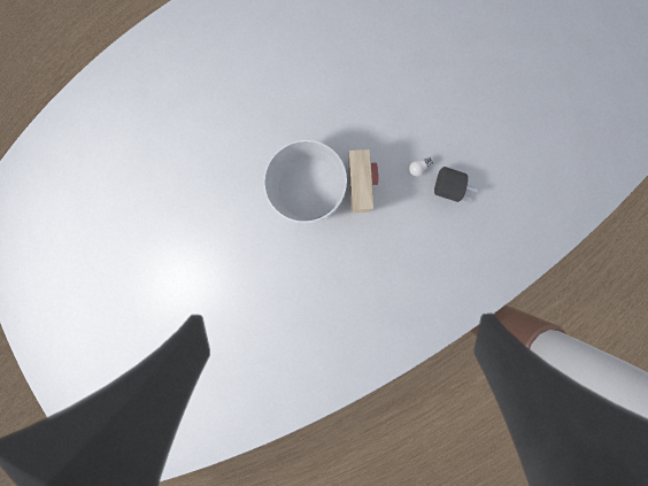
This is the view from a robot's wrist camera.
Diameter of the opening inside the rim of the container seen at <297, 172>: 9.6 centimeters
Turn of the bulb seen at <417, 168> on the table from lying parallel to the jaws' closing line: 31 deg
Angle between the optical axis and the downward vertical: 3 deg
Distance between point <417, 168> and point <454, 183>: 5.3 centimeters
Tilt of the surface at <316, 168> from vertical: 90 deg
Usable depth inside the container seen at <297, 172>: 6.0 centimeters
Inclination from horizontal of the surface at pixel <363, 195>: 0 deg
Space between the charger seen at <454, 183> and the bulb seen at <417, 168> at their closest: 1.2 centimeters
